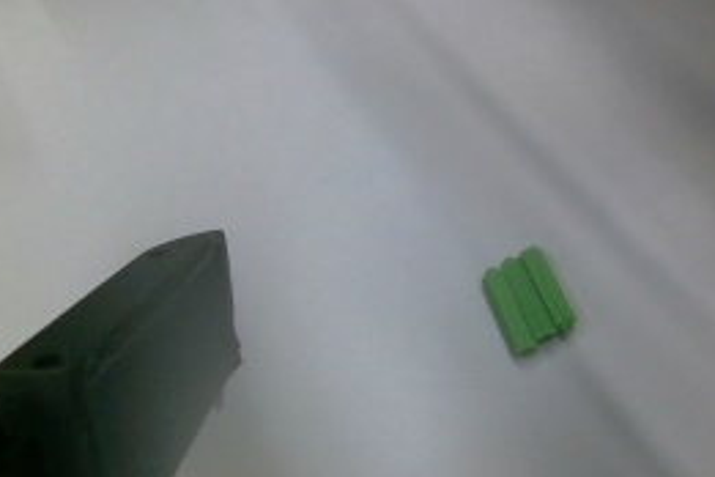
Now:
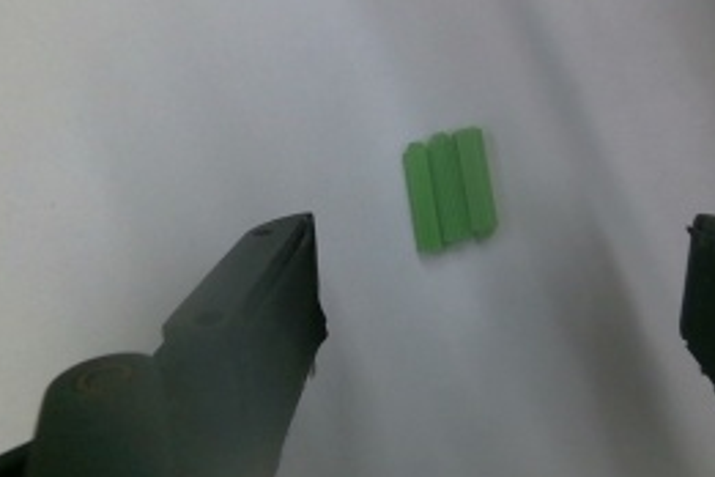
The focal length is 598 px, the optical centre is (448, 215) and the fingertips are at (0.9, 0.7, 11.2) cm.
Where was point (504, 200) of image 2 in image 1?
[574, 300]
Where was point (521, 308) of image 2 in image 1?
[618, 390]
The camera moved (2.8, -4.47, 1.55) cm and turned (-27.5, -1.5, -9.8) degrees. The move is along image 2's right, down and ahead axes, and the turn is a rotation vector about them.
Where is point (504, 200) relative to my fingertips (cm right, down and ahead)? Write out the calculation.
In image 1: (574, 300)
Lens distortion: small
Without the rotation = (574, 300) rotated by (27.5, 1.5, 9.8) degrees = (605, 29)
Disparity in y = 29 - 200 = -171 px
Pixels from centre = 29 - 215 = -186 px
Depth = (focal length · move down - pixels from centre · move ahead) / disparity = (598 · (-4.47) - (-186) · 1.55) / (-171) = (-2673.06 - (-288.3)) / (-171) = -2384.76 / (-171) = 13.9 cm
Right of the camera = (x - centre x) · depth / focal length = (504 - 448) · 13.9 / 598 = 1.3 cm
Down from the camera = (y - centre y) · depth / focal length = (200 - 215) · 13.9 / 598 = -0.3 cm
From the fingertips = (right, down, depth) - fingertips = (1.3, -0.3, 13.9) - (0.9, 0.7, 11.2) = (0.4, -1.0, 2.7) cm
Between the fingers? no
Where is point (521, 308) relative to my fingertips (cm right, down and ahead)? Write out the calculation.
In image 1: (618, 390)
Lens distortion: small
Without the rotation = (618, 390) rotated by (27.5, 1.5, 9.8) degrees = (622, 126)
Disparity in y = 126 - 308 = -182 px
Pixels from centre = 126 - 215 = -89 px
Depth = (focal length · move down - pixels from centre · move ahead) / disparity = (598 · (-4.47) - (-89) · 1.55) / (-182) = (-2673.06 - (-137.95)) / (-182) = -2535.11 / (-182) = 13.9 cm
Right of the camera = (x - centre x) · depth / focal length = (521 - 448) · 13.9 / 598 = 1.7 cm
Down from the camera = (y - centre y) · depth / focal length = (308 - 215) · 13.9 / 598 = 2.2 cm
From the fingertips = (right, down, depth) - fingertips = (1.7, 2.2, 13.9) - (0.9, 0.7, 11.2) = (0.8, 1.5, 2.7) cm
Between the fingers? no
